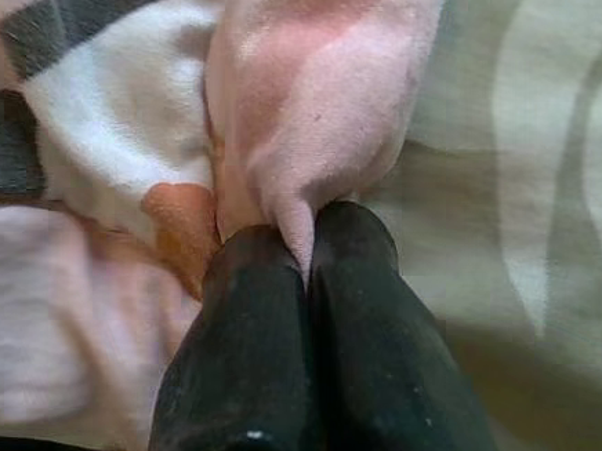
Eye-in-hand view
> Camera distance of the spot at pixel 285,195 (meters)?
0.078 meters
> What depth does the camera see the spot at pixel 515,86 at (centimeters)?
10.6 centimeters
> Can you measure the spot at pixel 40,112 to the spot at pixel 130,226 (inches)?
1.1 inches
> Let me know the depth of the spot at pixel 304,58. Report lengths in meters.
0.083 meters
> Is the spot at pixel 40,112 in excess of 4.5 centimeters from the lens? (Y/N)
Y
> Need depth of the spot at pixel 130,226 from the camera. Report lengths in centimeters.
10.7 centimeters
